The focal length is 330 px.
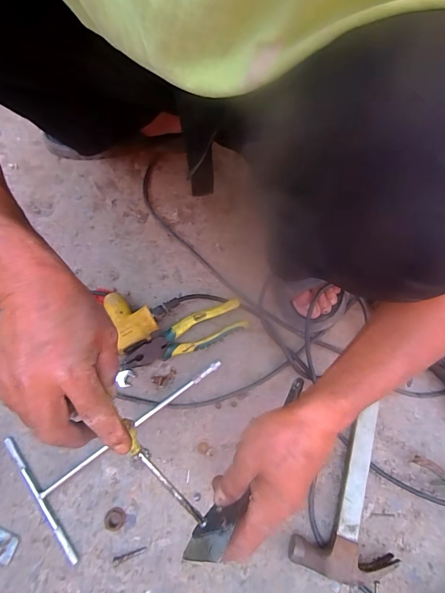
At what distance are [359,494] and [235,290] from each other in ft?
1.090

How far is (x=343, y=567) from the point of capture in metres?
0.382

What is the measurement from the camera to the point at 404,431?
0.472m

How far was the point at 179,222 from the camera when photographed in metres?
0.576

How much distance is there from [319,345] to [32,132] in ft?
2.144

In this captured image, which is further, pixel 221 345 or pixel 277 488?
pixel 221 345

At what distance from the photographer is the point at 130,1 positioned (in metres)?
0.204

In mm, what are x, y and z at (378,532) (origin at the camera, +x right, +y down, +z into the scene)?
(207, 313, 420)

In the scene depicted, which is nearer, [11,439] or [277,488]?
[277,488]

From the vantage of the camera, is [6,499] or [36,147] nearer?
[6,499]

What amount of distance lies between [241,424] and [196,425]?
64 mm

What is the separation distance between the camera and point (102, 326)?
0.899ft

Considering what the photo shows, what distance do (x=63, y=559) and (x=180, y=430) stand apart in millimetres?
204

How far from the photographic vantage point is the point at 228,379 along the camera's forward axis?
489 mm

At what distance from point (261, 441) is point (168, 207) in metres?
0.435

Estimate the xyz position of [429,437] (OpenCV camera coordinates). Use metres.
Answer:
(0.303, 0.206, 0.467)

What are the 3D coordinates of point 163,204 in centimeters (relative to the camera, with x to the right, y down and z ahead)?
(-10.2, -16.0, 58.4)

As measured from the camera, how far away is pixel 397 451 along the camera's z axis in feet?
1.514

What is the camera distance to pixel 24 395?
0.244 m

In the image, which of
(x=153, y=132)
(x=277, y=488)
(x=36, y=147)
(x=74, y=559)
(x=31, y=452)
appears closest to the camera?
(x=277, y=488)

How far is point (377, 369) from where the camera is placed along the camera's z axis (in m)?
0.272

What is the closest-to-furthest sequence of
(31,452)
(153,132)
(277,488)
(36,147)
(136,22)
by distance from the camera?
(136,22)
(277,488)
(31,452)
(153,132)
(36,147)

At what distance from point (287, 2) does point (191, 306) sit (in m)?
0.396
